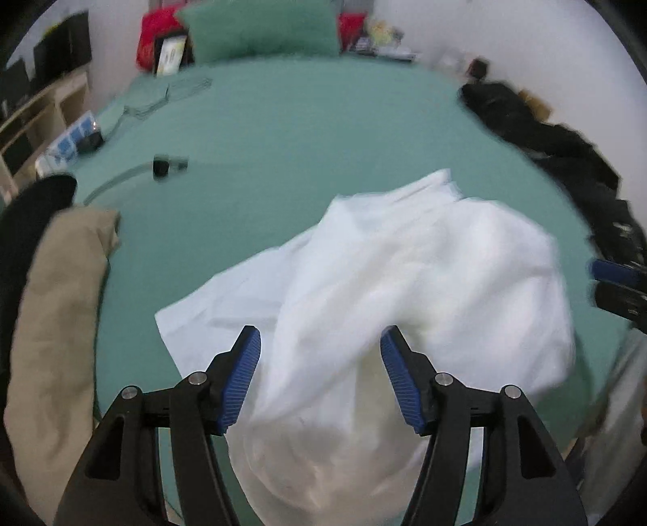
> Tell me how far into the scene the spot at pixel column 306, row 80 sits, measured from the camera. In centimeters, please. Leave out the unit.
48.6
> Tell me which of the spot at pixel column 242, row 258 and the spot at pixel column 232, row 111 sits nearer to the lens.
spot at pixel column 242, row 258
> please estimate depth for the spot at pixel column 153, row 280
In centimeters, please. Leave out the unit.
16.9
> Who's closer to the camera, the spot at pixel column 511, row 131 or the spot at pixel column 204, row 315?
spot at pixel column 204, row 315
> The spot at pixel column 511, row 131 is how far from the spot at pixel column 232, row 111 in centimeters? Leave out the unit.
63.3
> Estimate the camera's range to the spot at pixel column 125, row 230. In centimeters, please. Leave out the unit.
19.4
> Any idea how far the spot at pixel column 204, row 315 is from the spot at pixel column 125, row 230 in centimeters? Leave out the unit.
14.1
> Give the 3D distance separating the spot at pixel column 153, row 280 and the spot at pixel column 242, row 258. In centimeters, please. Leave out the unit.
7.8
